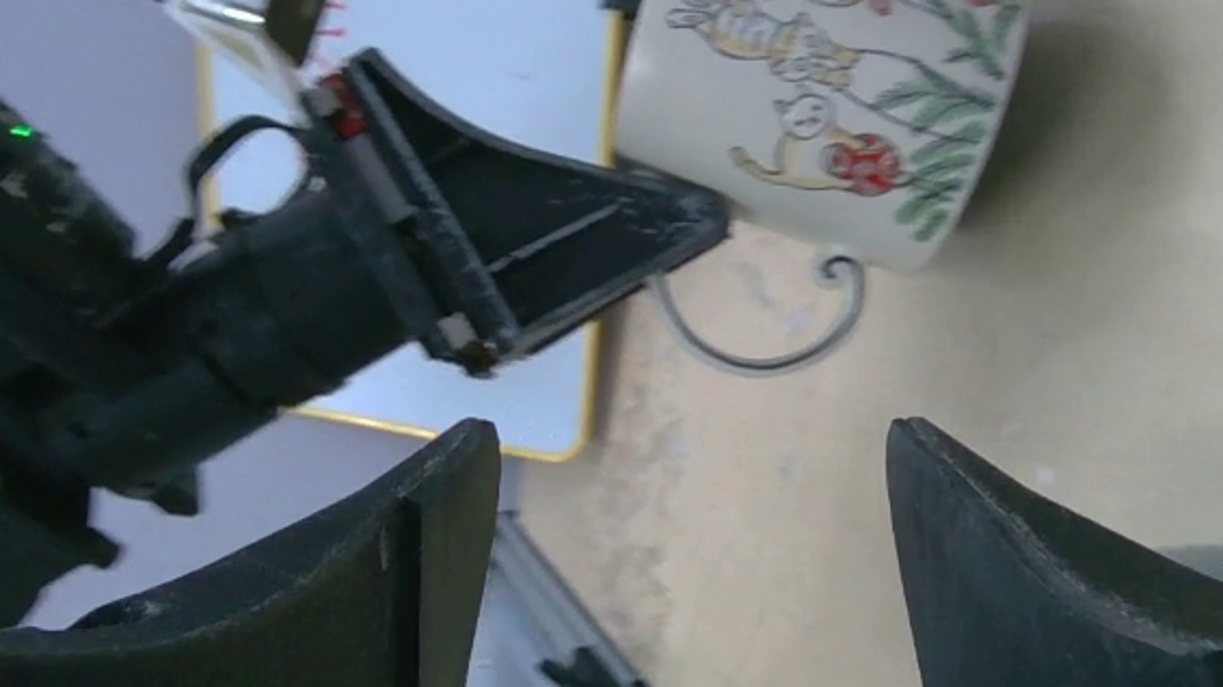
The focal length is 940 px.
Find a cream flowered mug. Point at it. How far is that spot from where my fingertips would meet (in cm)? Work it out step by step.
Where the fingertips would meet: pixel (692, 435), depth: about 15.0 cm
Cream flowered mug: pixel (828, 44), depth: about 27.4 cm
Ahead = object depth - fingertip depth = 27.4 - 15.0 = 12.4 cm
Right of the fingertips: about 3.8 cm
Down from the fingertips: about -10.1 cm
Straight-line distance = sqrt(ahead^2 + right^2 + down^2) = sqrt(12.4^2 + 3.8^2 + (-10.1)^2) = 16.4 cm
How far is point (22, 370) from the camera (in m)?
0.260
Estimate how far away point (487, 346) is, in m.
0.280
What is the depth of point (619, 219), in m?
0.297
